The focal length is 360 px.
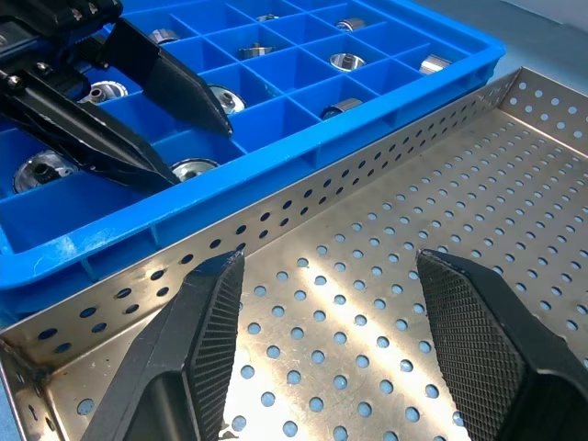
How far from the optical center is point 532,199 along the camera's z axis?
27.3cm

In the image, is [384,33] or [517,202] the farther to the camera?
[384,33]

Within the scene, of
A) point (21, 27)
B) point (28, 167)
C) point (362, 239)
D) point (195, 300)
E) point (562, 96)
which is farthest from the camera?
point (562, 96)

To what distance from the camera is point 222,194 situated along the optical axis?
0.592 feet

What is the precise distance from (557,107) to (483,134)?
6.8 centimetres

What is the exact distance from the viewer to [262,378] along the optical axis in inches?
6.83

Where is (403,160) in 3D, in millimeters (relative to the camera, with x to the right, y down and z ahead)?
(90, -47, 283)

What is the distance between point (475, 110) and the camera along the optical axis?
1.045 ft

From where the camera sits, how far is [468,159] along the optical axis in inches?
11.75

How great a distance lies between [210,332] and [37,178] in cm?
17.3

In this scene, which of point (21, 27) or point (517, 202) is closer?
point (21, 27)

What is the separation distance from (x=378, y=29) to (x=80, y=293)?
0.344 meters

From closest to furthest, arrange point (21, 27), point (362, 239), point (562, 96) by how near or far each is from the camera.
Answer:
1. point (21, 27)
2. point (362, 239)
3. point (562, 96)

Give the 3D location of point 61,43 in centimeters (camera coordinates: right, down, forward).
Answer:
(-10.2, -7.9, 16.1)

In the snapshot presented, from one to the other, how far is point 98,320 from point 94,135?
0.271 feet

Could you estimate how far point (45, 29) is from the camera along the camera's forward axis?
14.9cm

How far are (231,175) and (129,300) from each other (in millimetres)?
76

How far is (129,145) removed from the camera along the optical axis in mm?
160

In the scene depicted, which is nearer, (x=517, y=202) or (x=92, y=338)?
(x=92, y=338)

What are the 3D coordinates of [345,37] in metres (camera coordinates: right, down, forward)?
(0.051, -0.166, 0.326)

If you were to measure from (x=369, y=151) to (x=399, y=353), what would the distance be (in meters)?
0.123

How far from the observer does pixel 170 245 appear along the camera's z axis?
16.4 cm

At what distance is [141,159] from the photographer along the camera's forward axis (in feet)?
0.537
